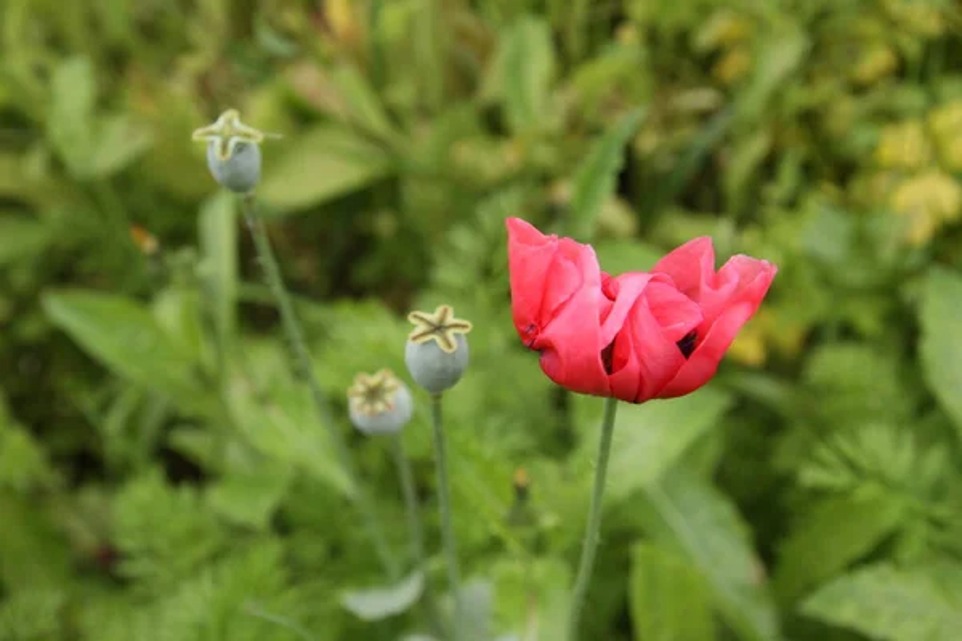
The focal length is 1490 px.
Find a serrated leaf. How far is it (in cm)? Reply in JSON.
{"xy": [125, 342], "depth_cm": 67.3}
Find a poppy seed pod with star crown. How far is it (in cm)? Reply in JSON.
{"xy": [436, 348], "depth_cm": 40.0}
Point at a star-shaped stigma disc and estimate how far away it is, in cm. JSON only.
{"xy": [230, 133], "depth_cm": 41.8}
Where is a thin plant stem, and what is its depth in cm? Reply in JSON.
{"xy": [313, 382], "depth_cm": 47.0}
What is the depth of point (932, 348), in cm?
62.6
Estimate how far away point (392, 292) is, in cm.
86.2
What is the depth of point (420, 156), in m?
0.786
